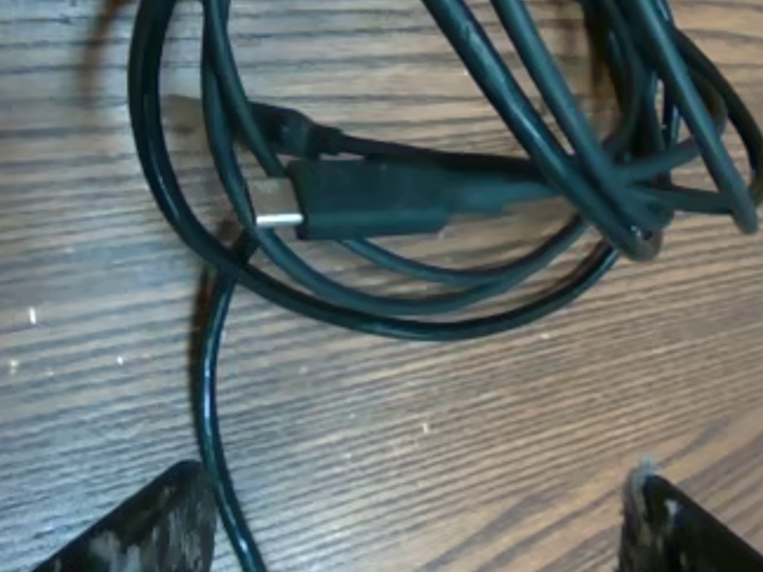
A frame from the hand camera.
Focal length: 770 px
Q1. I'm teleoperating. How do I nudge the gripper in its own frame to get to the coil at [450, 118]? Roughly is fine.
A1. 0 in right / 1 in up / 5 in forward.

